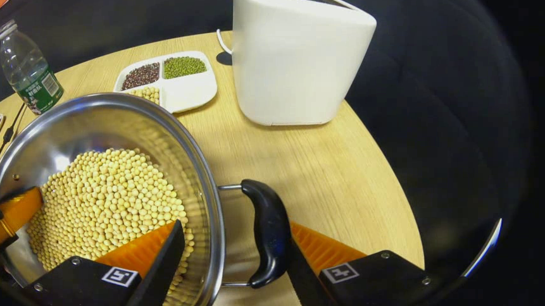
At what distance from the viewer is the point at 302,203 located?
0.18 metres

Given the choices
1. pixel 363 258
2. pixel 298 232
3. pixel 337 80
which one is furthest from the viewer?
pixel 337 80

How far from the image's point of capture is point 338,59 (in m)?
0.16

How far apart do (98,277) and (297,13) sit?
0.20 m

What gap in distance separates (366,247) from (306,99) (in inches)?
6.72

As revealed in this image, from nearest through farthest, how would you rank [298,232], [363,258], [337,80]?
[363,258] → [298,232] → [337,80]

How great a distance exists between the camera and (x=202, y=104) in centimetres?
22.6

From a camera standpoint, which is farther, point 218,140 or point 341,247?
point 218,140

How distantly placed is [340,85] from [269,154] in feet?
0.35

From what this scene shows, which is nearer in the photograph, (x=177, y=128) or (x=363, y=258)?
(x=363, y=258)

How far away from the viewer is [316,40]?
0.457 feet

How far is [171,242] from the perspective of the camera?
3.94 inches

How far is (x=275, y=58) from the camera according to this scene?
15.3 centimetres

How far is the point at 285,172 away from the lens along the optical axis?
19.5 centimetres

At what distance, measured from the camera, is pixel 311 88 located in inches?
7.32

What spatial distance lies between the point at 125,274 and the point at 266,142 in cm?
18.1

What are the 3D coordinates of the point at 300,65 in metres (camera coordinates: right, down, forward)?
(0.027, -0.082, 0.162)

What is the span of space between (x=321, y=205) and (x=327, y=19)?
0.17 meters

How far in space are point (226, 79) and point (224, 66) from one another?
45 millimetres

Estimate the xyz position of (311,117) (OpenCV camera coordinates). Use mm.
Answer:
(43, -42, 222)

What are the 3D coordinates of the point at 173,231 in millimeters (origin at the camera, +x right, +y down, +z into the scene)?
(-59, 57, 111)

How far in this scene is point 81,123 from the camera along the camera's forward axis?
0.14m

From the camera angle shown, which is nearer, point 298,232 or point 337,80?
point 298,232
